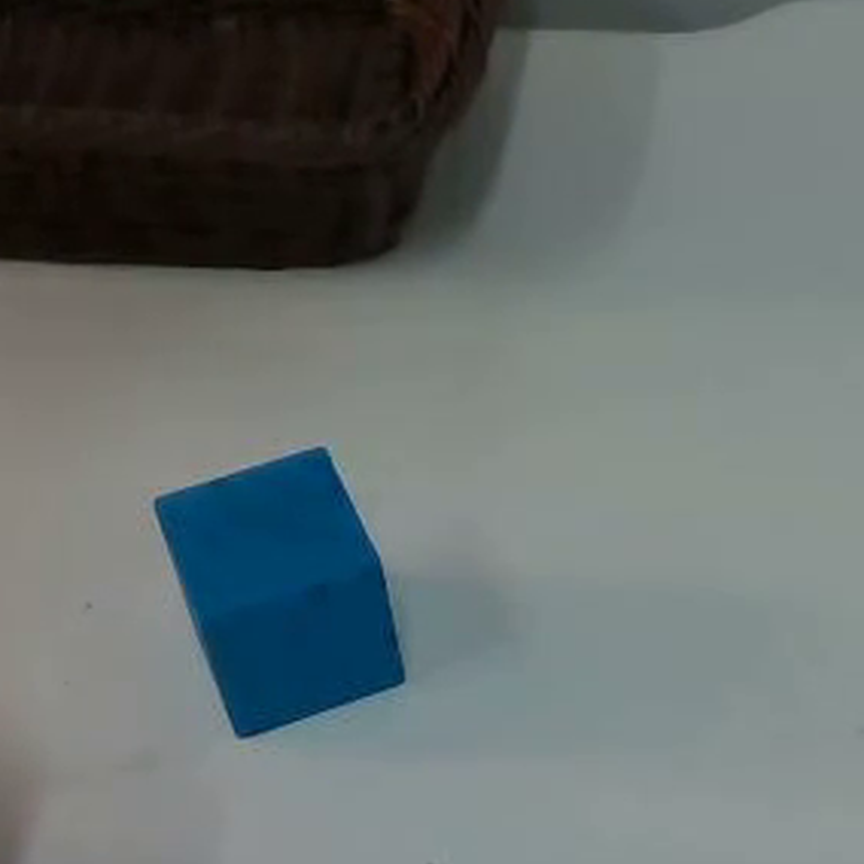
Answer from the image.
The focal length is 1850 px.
gripper aperture needed for the blue cube at 281,591? Reply in plain English.
The blue cube at 281,591 has a width of 5.0 centimeters.

